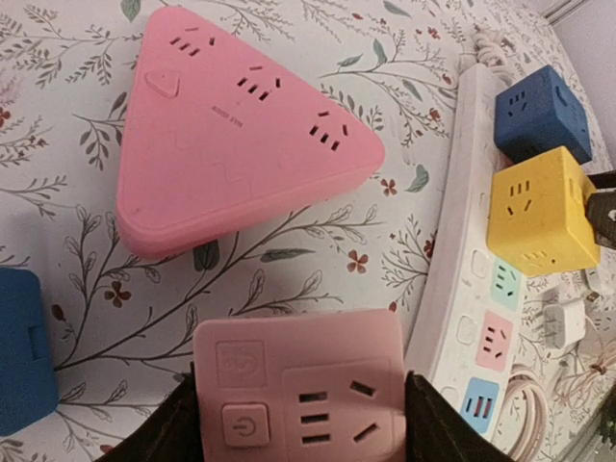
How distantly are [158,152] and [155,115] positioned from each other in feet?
0.059

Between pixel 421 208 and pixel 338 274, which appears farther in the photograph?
pixel 421 208

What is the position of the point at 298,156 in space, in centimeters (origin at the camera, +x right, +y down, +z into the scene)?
(-0.3, -3.1, 14.1)

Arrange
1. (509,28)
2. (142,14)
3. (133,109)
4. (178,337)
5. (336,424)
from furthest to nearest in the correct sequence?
(509,28) > (142,14) > (178,337) > (133,109) > (336,424)

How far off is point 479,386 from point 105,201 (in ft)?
0.759

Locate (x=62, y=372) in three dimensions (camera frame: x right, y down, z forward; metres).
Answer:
(-0.116, 0.069, 0.116)

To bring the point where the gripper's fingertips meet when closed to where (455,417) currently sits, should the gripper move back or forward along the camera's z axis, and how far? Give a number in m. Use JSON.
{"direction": "back", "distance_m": 0.029}

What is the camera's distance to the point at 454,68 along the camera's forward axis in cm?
26.6

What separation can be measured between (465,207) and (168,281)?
175mm

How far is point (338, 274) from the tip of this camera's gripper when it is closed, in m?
0.090

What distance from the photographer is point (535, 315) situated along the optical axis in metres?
0.241

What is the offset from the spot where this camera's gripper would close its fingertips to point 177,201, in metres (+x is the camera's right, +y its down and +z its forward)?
(-0.045, -0.061, 0.016)

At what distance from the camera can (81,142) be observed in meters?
0.141

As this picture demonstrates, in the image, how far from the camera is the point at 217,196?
0.117 m

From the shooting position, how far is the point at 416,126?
0.740ft

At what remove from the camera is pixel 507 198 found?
182mm

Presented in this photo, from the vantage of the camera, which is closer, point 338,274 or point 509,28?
point 338,274

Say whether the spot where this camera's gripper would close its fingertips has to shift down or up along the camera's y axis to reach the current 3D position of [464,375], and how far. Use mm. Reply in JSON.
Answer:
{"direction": "down", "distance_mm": 33}

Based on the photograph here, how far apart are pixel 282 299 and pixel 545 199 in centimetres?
15.7

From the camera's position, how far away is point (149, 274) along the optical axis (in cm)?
14.3

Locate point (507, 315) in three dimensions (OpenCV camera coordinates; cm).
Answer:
(13.3, 5.8, 18.3)

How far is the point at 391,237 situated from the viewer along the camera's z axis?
0.196m

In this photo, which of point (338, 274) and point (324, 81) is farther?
point (324, 81)

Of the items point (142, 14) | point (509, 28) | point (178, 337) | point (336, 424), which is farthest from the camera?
point (509, 28)

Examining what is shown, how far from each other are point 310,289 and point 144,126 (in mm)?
112

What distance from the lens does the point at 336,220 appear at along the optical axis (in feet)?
0.605

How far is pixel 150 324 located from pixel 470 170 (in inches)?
8.23
